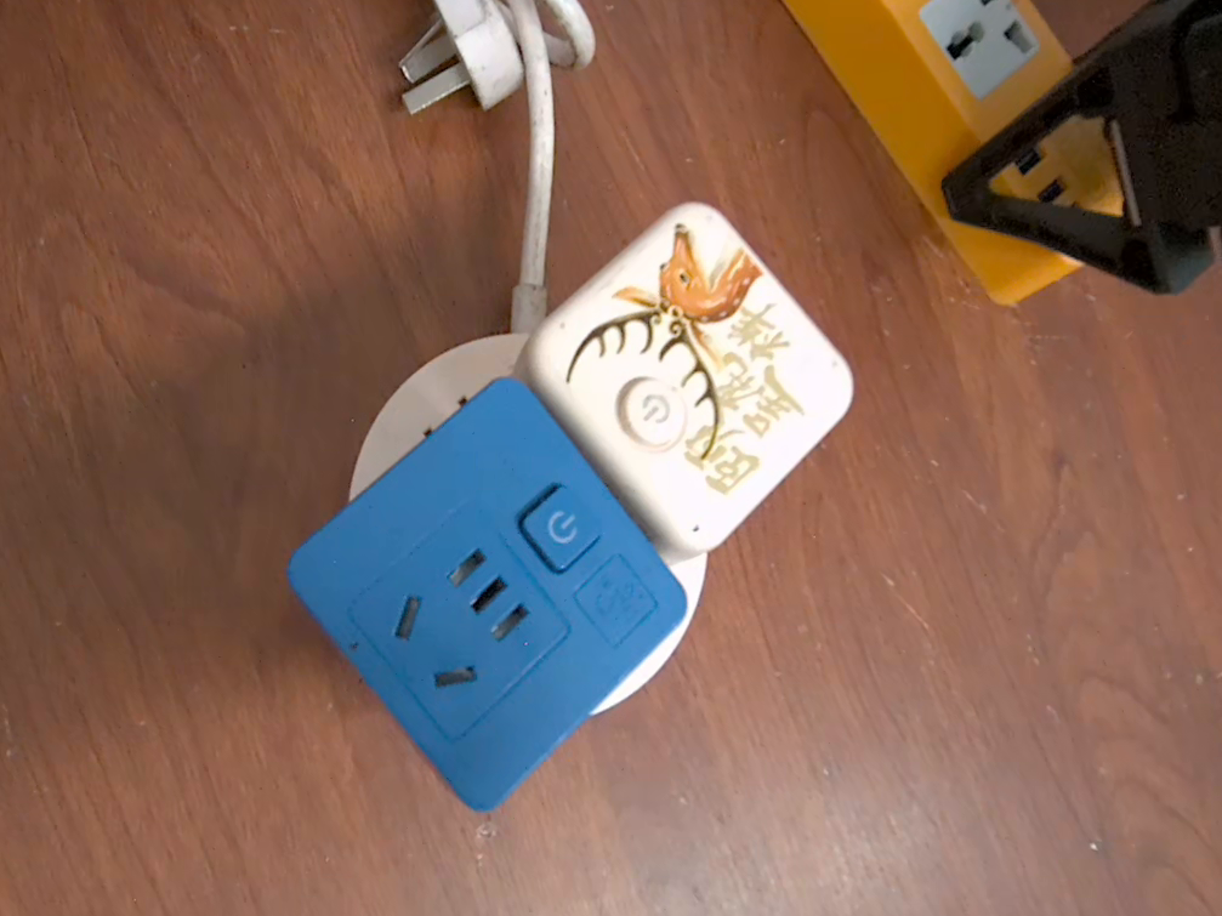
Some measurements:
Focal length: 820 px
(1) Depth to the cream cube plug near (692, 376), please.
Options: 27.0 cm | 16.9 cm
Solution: 16.9 cm
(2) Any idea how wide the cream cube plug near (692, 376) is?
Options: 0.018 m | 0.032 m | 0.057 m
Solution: 0.057 m
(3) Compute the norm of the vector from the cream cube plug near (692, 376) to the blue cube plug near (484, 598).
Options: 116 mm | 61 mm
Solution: 61 mm
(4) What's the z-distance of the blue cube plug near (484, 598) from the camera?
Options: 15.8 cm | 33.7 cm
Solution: 15.8 cm
